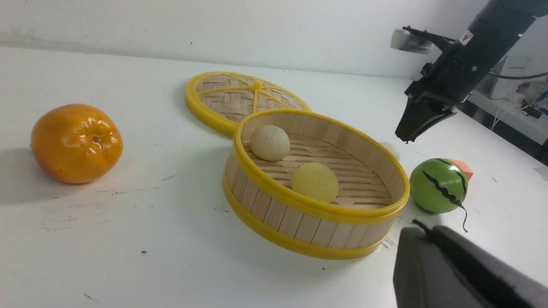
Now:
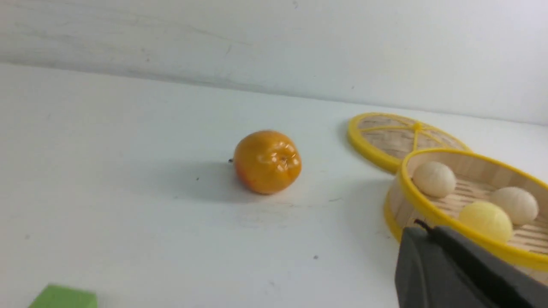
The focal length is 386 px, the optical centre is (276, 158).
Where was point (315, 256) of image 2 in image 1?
[142, 251]
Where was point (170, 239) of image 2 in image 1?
out of view
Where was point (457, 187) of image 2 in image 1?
[293, 148]
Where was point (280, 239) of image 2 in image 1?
[99, 236]
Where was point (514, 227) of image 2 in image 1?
[340, 182]
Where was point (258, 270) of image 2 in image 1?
[69, 282]
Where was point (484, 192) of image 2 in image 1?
[318, 149]
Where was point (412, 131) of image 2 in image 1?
[252, 91]
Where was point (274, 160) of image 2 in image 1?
[83, 141]
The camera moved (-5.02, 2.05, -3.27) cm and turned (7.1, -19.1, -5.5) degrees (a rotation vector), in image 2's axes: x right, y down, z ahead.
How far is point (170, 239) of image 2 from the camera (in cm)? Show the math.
Match in image 1: out of view, so can't triangulate
Depth by eye: about 38.2 cm
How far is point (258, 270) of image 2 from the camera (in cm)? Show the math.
Match in image 1: (69, 282)
Lens distortion: small
Without the rotation = (69, 282) rotated by (-7.1, 19.1, 5.5) degrees = (197, 306)
Parallax in x = 197 - 258 = -61 px
Pixels from centre = 197 - 276 = -79 px
Depth = (focal length * move right - pixels from centre * move ahead) / parallax = (386 * (-5.02) - (-79) * (-3.27)) / (-61) = (-1937.72 - 258.33) / (-61) = -2196.05 / (-61) = 36.0 cm
